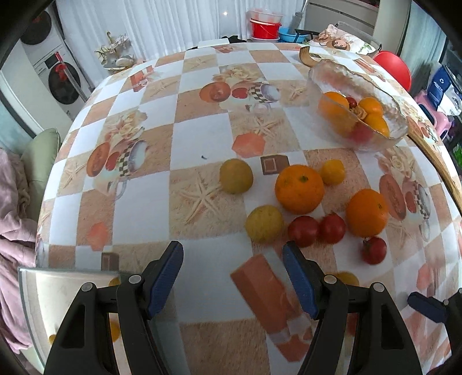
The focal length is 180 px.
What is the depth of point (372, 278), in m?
0.105
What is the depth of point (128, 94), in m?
0.230
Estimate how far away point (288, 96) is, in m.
0.193
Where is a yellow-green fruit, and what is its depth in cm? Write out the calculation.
Pixel: (236, 176)
Edges: (236, 158), (236, 193)
Size in pixels = 193 − 158 = 35 px
Actual size ≈ 2.6 cm
Distance from the camera = focal length × actual size ÷ size in pixels = 180 × 2.6 ÷ 35 = 13.4 cm
